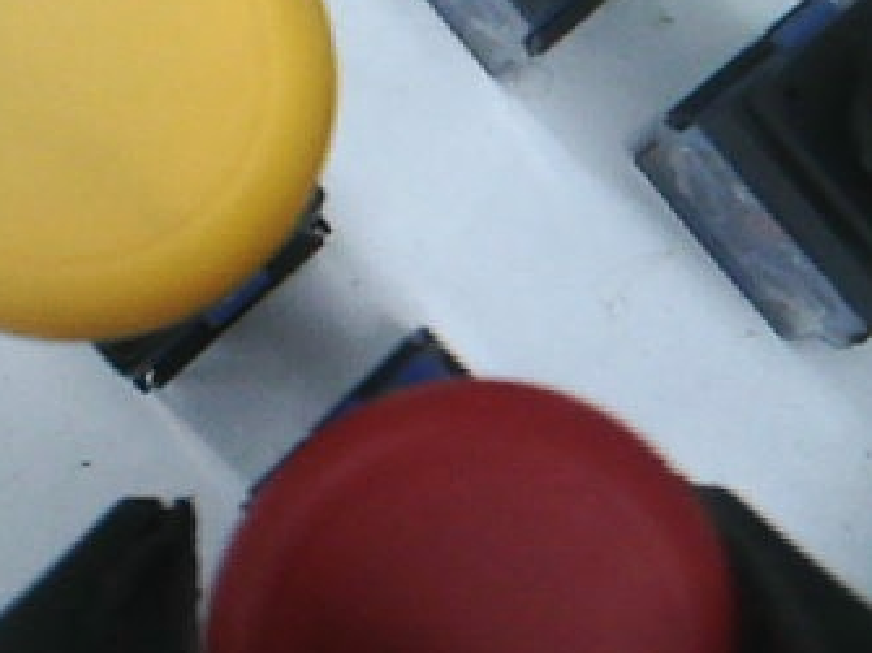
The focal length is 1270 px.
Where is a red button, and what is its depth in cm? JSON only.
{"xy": [469, 638], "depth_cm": 9.2}
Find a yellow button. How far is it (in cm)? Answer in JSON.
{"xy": [63, 45], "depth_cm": 9.0}
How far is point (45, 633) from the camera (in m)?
0.092
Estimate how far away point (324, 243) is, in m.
0.154
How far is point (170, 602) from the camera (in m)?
0.108
